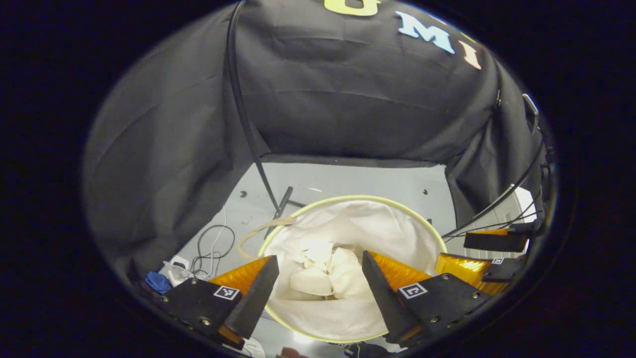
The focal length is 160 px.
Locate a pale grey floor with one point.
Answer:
(347, 182)

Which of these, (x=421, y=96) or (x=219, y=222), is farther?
(x=219, y=222)

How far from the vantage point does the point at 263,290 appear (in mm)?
94

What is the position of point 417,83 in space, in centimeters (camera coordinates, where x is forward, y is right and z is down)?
(49.2, 46.5, -51.8)

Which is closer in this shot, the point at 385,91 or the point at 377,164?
the point at 385,91

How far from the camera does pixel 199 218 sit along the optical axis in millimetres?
613

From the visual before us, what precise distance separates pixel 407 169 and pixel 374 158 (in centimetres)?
25.1

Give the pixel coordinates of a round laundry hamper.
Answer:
[319, 206]

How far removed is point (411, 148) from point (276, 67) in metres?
0.898

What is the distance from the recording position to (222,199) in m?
0.755

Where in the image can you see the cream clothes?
[323,271]

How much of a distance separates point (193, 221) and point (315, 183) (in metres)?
0.694

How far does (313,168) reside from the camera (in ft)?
3.082

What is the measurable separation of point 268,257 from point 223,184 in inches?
30.74

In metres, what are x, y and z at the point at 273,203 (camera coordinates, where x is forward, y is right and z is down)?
(0.777, -0.225, 0.127)

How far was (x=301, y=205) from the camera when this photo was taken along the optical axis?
769mm

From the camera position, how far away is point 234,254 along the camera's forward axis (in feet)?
1.867

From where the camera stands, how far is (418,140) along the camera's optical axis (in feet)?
2.528

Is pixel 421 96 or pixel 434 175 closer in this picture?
pixel 421 96

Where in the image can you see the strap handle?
(258, 231)

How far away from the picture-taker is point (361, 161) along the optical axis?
946 millimetres
